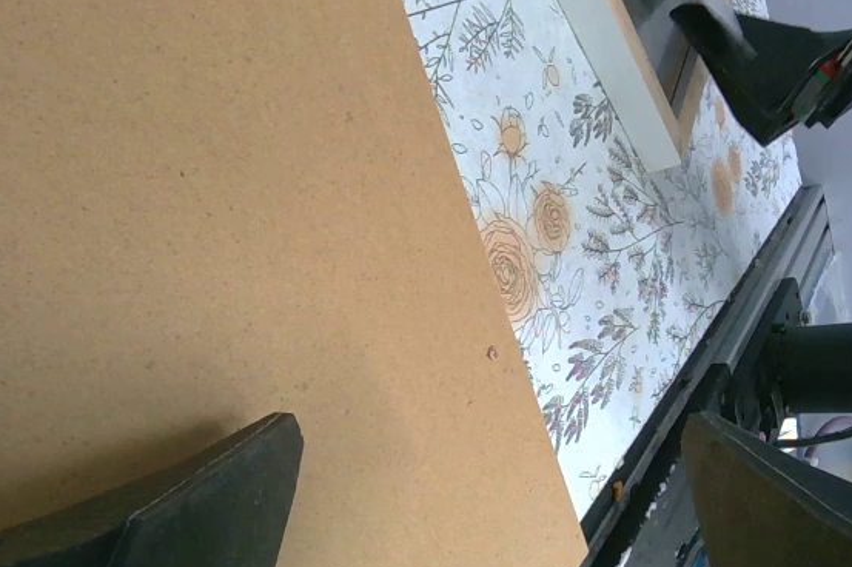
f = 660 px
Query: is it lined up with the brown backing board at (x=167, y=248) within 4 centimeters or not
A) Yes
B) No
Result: B
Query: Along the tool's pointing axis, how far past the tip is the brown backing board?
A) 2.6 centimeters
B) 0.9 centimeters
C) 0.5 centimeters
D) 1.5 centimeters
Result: A
